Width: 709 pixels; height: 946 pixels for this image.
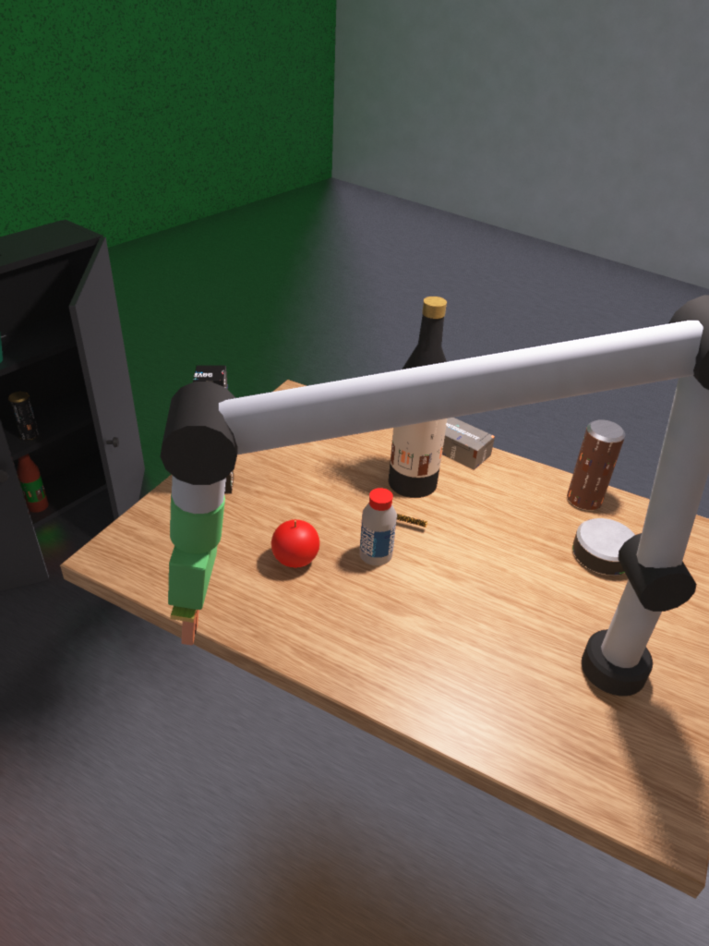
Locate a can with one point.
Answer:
(601,545)

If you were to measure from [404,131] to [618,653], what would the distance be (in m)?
4.391

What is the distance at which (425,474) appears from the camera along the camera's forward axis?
106.6 centimetres

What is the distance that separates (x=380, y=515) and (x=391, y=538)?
44mm

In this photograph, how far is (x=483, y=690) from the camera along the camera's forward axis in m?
0.829

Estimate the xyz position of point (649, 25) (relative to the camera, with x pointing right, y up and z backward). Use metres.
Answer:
(1.403, 2.128, -3.445)

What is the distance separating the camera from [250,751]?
163.8cm

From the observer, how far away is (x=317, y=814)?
5.027 feet

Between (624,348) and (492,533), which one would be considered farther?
(492,533)

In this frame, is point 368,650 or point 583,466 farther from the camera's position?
point 583,466

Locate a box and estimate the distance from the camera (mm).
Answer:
(466, 443), 1140 mm

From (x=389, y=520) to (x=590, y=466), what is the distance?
0.319m

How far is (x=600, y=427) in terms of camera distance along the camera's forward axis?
102.5cm

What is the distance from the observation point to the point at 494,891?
1.428 m

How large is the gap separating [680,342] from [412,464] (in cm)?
52.6

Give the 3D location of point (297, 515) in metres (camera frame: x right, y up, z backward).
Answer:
(-0.082, -0.061, -1.050)

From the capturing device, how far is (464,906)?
4.606ft

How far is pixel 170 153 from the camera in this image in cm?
394.6
